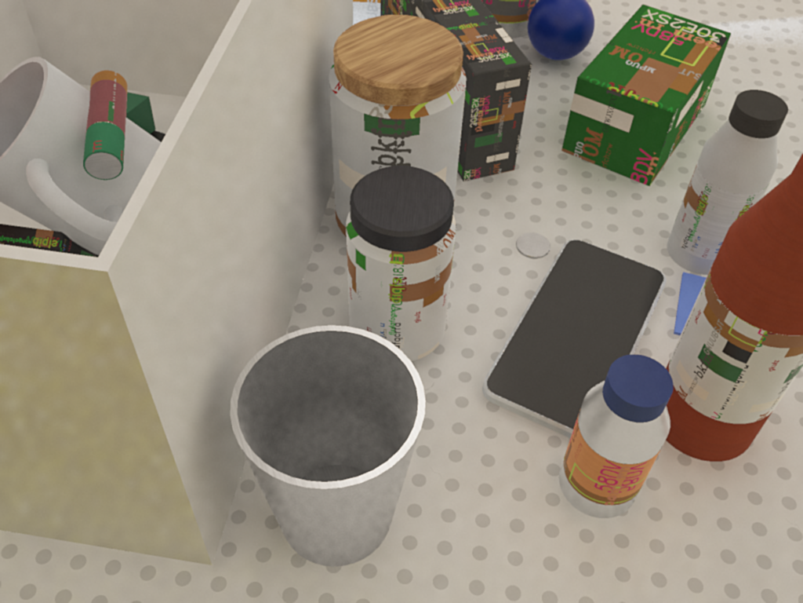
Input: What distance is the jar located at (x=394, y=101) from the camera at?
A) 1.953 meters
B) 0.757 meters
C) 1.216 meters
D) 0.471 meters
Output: D)
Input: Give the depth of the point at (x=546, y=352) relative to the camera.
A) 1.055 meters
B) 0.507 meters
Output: B)
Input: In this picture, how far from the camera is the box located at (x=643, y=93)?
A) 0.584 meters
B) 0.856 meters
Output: A)
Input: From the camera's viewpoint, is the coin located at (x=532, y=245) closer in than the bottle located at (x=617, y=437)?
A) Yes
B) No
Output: B)
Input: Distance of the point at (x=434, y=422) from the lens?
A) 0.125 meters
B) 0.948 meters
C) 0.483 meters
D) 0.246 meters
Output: C)
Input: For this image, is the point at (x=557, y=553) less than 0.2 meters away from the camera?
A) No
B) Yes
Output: A)
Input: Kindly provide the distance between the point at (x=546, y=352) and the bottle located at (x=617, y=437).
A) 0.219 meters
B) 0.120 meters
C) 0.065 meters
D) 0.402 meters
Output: B)
